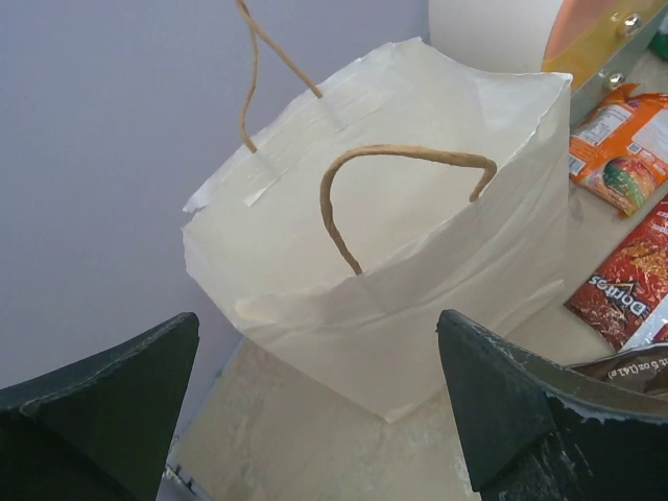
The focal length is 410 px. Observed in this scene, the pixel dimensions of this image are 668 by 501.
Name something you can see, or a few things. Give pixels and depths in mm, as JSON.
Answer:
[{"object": "cream paper bag", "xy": [418, 262], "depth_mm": 233}]

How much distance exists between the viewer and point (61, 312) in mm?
395

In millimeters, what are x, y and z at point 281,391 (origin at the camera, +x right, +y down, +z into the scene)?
(-78, 187, 549)

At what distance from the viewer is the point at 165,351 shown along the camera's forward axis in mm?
119

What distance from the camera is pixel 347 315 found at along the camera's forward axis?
0.259 metres

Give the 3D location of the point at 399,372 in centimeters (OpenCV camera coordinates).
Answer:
(5.2, 10.2, 35.2)

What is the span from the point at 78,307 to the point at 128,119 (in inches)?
7.66

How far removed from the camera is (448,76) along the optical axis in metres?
0.289

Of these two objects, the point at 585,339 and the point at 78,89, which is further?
the point at 585,339

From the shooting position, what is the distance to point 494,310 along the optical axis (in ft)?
1.253

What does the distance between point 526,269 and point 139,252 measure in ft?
1.292

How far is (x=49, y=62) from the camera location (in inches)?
12.57

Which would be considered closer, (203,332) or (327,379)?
(327,379)

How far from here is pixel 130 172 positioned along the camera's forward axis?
40.3 cm

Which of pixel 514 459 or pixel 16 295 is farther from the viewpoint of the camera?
pixel 16 295

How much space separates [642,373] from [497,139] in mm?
281

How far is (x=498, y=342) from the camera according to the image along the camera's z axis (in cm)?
10.9

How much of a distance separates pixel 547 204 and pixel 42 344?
469 mm
